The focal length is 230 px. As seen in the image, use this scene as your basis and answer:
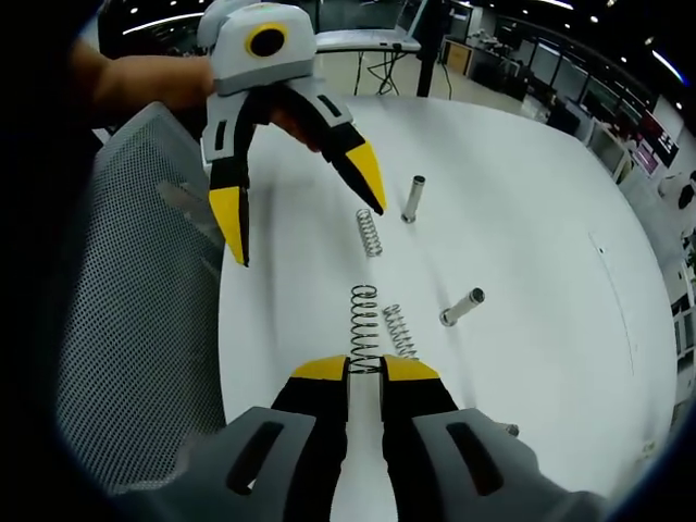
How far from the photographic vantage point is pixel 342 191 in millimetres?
268

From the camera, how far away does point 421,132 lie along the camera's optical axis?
35.7 cm

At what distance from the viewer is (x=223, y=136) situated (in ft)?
0.39

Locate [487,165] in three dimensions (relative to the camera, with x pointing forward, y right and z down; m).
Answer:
(0.317, 0.218, -0.154)

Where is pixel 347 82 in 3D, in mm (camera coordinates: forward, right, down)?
(1794, -91, -1741)

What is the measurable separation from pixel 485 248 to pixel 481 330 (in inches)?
3.76

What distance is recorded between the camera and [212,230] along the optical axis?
0.818ft

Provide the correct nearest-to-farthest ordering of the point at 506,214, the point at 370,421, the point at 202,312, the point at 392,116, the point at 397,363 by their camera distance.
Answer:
1. the point at 397,363
2. the point at 370,421
3. the point at 202,312
4. the point at 506,214
5. the point at 392,116

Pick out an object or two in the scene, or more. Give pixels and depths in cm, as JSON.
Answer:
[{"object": "spring", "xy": [364, 321], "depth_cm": 19.0}]

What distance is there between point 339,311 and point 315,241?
77mm

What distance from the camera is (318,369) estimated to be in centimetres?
9.6

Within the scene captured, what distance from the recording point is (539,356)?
16.5 cm

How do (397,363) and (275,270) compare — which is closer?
(397,363)

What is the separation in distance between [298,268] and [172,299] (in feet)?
0.44

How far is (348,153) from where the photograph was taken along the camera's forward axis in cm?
14.1

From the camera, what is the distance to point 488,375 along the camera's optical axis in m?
0.16

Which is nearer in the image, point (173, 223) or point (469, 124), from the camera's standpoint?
point (173, 223)

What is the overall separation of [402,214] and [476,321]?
13.6 cm
